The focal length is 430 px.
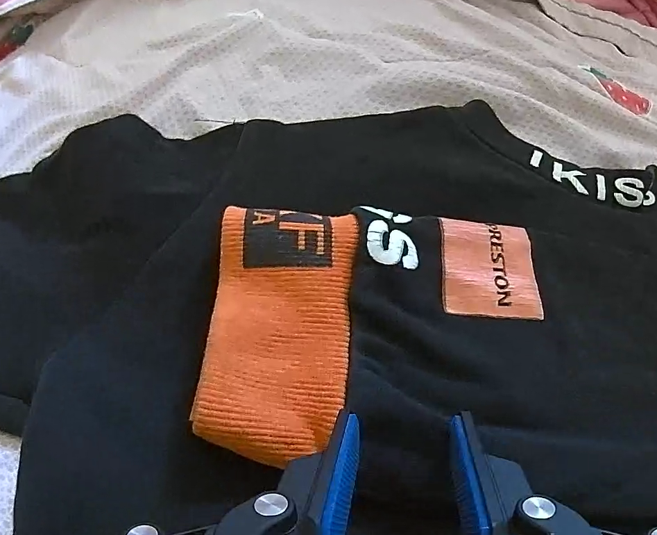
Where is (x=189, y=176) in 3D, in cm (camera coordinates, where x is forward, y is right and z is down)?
(18.2, -6.3, -4.2)

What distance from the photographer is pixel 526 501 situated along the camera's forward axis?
0.211ft

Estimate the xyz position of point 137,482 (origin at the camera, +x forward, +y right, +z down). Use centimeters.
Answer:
(10.5, -5.9, 5.9)

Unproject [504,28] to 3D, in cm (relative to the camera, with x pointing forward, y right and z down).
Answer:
(30.3, 13.8, -21.0)

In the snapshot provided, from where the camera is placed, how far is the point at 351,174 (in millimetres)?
186

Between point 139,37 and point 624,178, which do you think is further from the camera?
point 139,37

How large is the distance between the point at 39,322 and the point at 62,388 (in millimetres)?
40

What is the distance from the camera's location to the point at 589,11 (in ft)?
1.13

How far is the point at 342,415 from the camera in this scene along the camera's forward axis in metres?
0.11

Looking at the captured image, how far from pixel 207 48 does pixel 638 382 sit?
1.038 feet

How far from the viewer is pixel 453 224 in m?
0.17

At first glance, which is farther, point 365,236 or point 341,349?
point 365,236

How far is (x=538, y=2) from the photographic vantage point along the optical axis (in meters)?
0.34

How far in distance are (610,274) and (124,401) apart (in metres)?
0.20

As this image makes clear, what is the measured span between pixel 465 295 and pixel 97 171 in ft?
0.56

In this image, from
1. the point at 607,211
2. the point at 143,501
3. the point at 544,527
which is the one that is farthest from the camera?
the point at 607,211

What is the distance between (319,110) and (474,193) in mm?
99

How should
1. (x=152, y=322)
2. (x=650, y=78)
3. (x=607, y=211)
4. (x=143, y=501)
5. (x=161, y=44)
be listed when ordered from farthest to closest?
(x=650, y=78) → (x=161, y=44) → (x=607, y=211) → (x=152, y=322) → (x=143, y=501)

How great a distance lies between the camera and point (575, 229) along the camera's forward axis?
0.583ft

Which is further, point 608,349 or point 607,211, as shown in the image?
point 607,211

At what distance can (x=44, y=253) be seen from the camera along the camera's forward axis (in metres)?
0.16

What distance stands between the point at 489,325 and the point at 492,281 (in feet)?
0.06

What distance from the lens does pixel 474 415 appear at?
0.12 m
